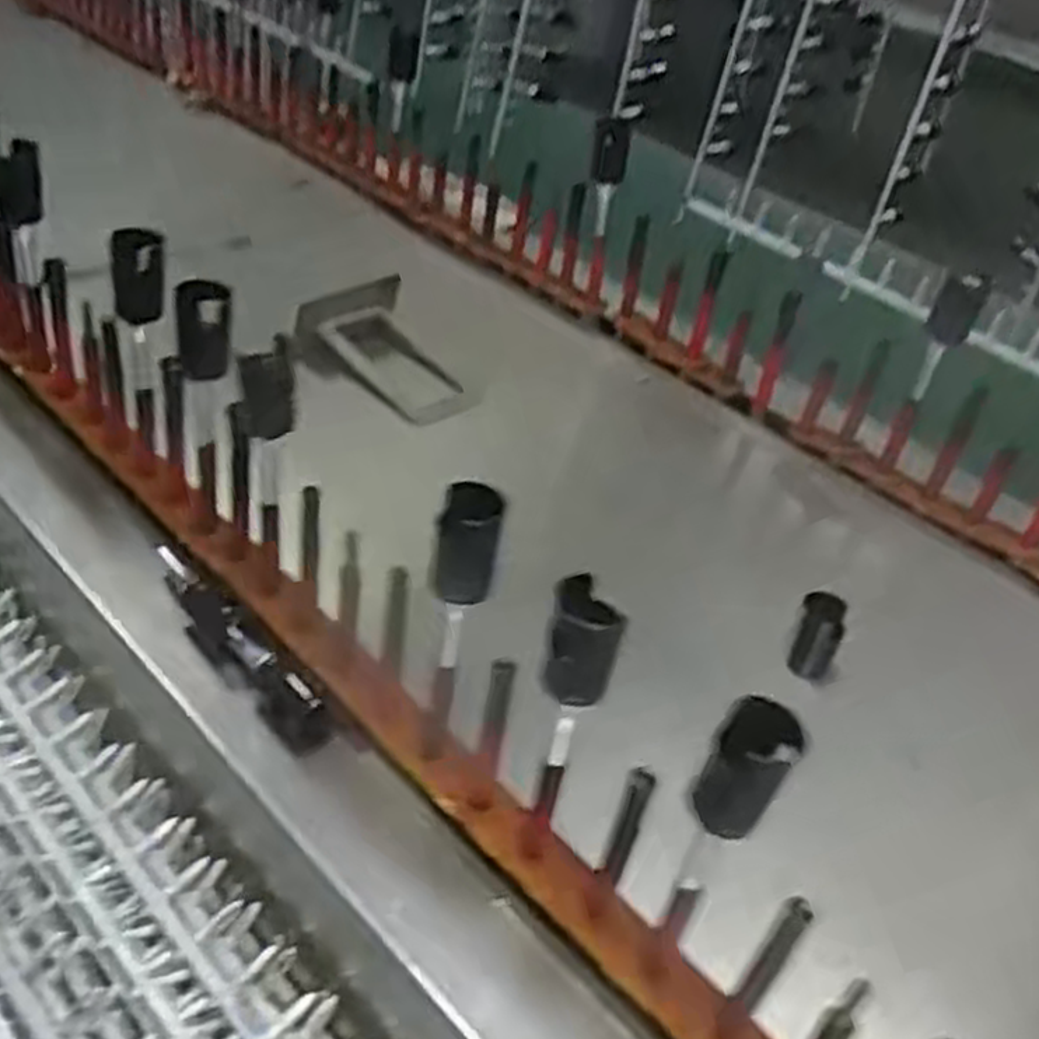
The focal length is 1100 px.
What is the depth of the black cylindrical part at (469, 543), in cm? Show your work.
Endpoints: (477, 480), (456, 607)
Physical size ≈ 7.9 cm
Size in the image = √((477 − 456)² + (607 − 480)²) = 129 px
Distance from the camera = focal length × physical size ÷ size in the image = 1100 × 7.9 ÷ 129 = 67.4 cm
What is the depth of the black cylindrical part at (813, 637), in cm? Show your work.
Endpoints: (830, 591), (805, 681)
Physical size ≈ 8.0 cm
Size in the image = √((830 − 805)² + (681 − 591)²) = 93 px
Distance from the camera = focal length × physical size ÷ size in the image = 1100 × 8.0 ÷ 93 = 94.6 cm
